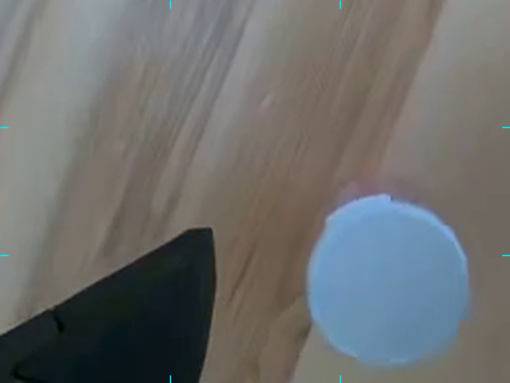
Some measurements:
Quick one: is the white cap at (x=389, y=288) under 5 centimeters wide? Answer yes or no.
Yes.
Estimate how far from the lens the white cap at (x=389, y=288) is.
Depth: 11.1 centimeters.
